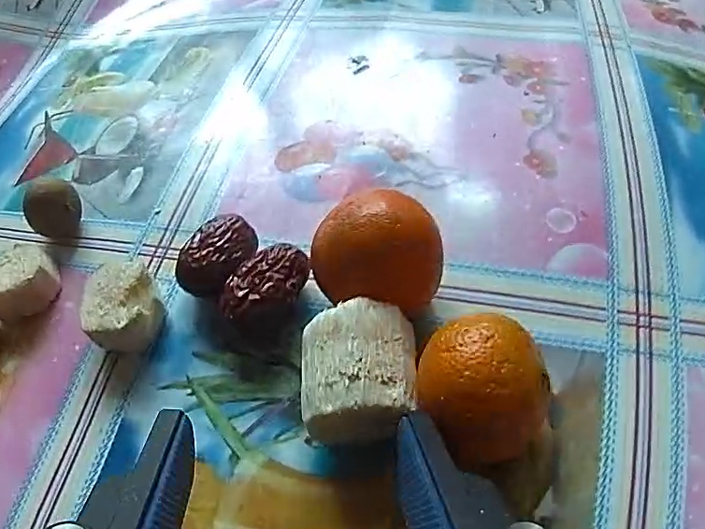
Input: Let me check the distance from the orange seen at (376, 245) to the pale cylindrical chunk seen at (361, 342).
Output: 2.5 cm
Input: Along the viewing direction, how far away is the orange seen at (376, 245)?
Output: 13.8 cm
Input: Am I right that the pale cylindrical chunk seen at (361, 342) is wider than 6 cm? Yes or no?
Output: no
